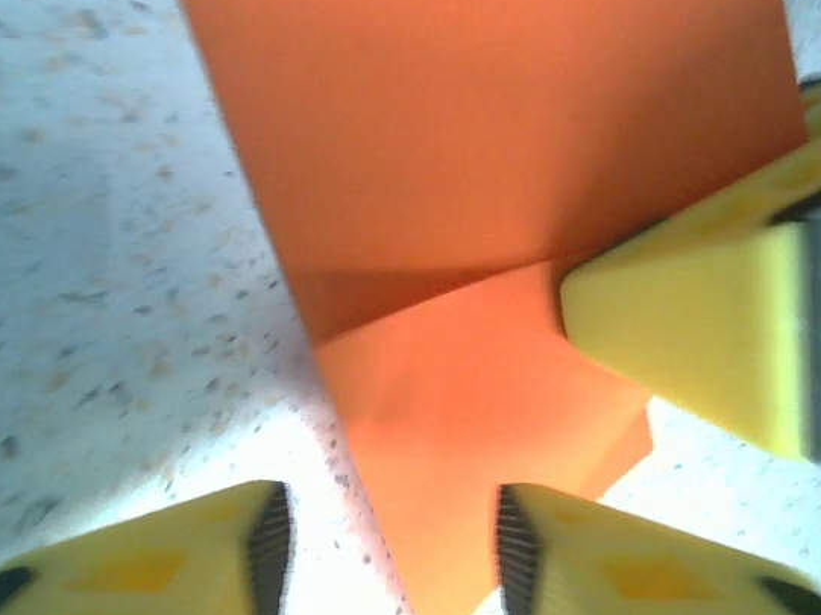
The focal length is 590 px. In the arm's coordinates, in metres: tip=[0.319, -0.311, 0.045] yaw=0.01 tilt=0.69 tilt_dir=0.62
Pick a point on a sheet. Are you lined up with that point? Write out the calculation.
Sheet: at (507, 97)
Going straight down, the gripper lands at: (302, 445)
Offset right in the picture ≈ 0.035 m
Offset up in the picture ≈ 0.070 m
Picture right, in the arm's axes = (cos(yaw), sin(yaw)) = (cos(0.01), sin(0.01)) = (1.000, 0.010)
Picture up, in the arm's axes = (-sin(yaw), cos(yaw)) = (-0.010, 1.000)
Move = offset right * picture right + offset up * picture up = 0.035 * (1.000, 0.010) + 0.070 * (-0.010, 1.000) = (0.034, 0.070) m
Goal = tip + move = (0.319, -0.311) + (0.034, 0.070) = (0.353, -0.241) m
Distance to move = sqrt(0.034^2 + 0.070^2) = 0.078 m
Lined up (within 0.02 m)? 0.078 >= 0.02, so no
